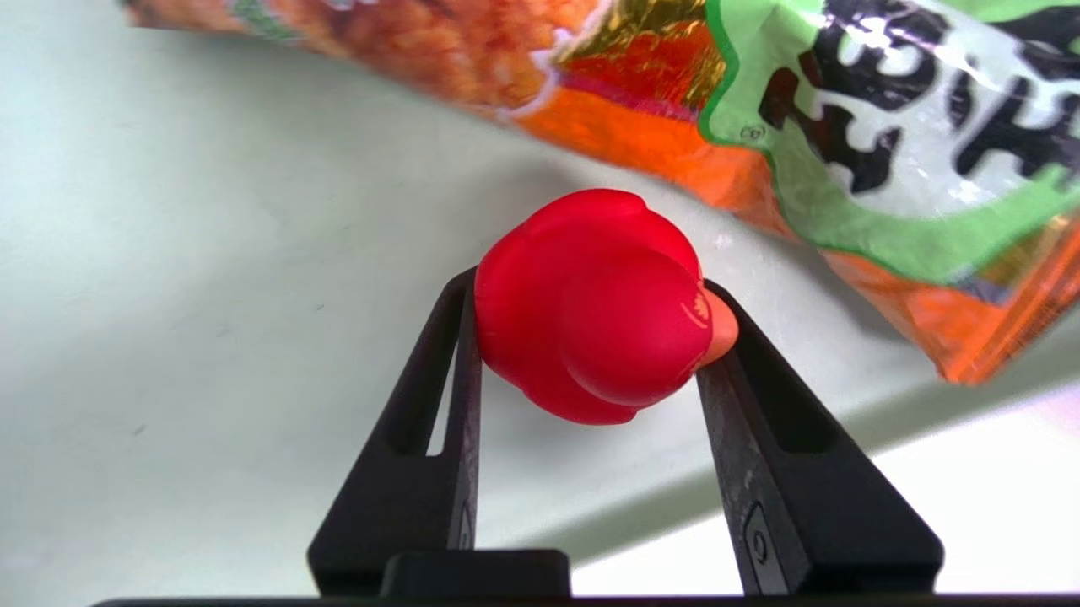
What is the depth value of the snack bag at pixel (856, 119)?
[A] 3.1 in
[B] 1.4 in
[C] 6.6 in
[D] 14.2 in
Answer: A
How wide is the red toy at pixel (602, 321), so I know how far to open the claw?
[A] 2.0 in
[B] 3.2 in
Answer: A
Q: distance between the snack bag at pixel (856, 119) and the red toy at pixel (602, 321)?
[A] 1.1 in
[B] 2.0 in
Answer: B
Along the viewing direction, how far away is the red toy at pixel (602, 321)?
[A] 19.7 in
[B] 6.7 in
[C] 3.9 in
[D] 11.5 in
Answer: C
